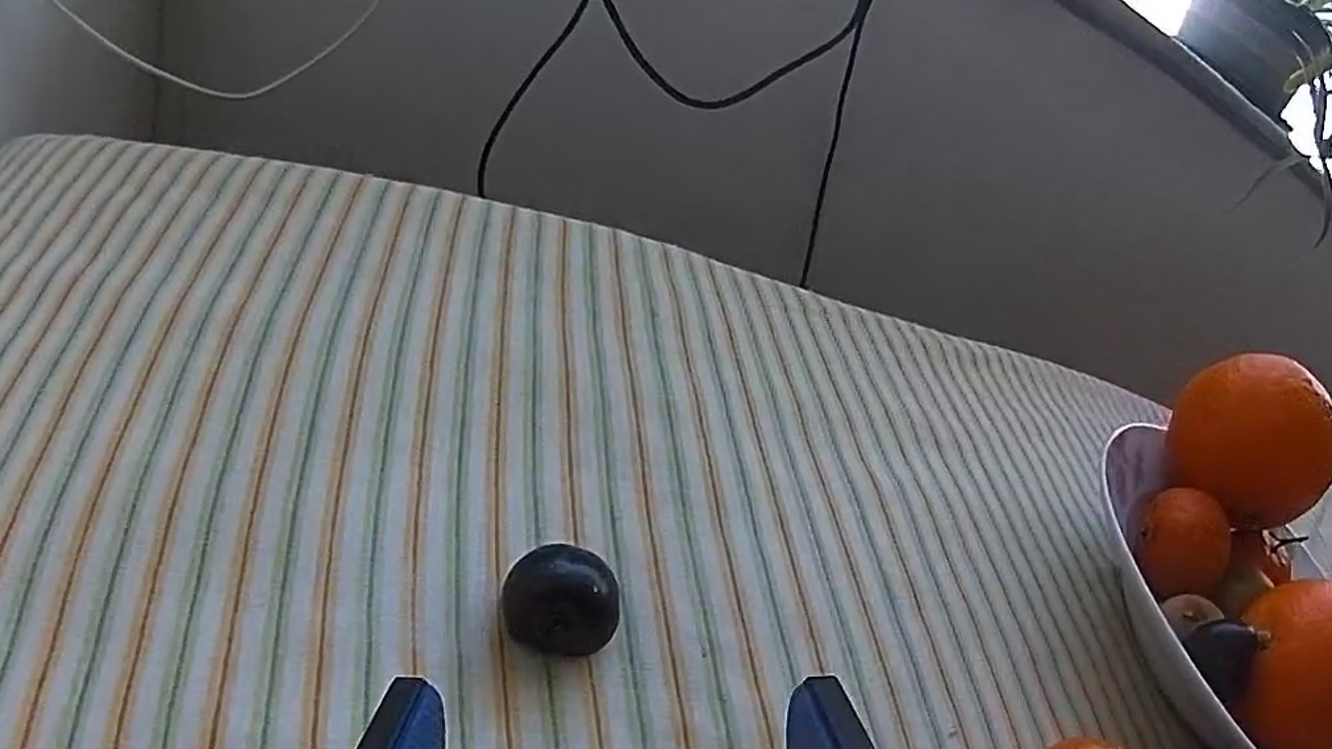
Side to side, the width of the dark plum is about 24 mm.
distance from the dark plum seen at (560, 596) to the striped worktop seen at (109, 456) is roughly 106 mm
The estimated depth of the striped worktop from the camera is 155 mm.
